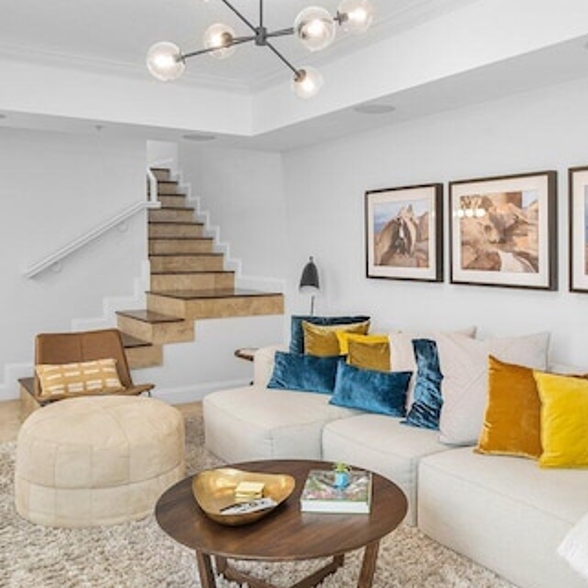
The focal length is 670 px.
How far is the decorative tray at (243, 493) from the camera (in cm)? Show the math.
Endpoints: (191, 488), (295, 488)
True size ≈ 38.1 cm
Size in the image = 295 - 191 = 104 px
Distance = focal length × true size / size in the image = 670 × 38.1 / 104 = 245.5 cm
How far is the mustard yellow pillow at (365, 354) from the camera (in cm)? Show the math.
Endpoints: (344, 352), (390, 352)
True size ≈ 28.3 cm
Size in the image = 390 - 344 = 46 px
Distance = focal length × true size / size in the image = 670 × 28.3 / 46 = 412.2 cm
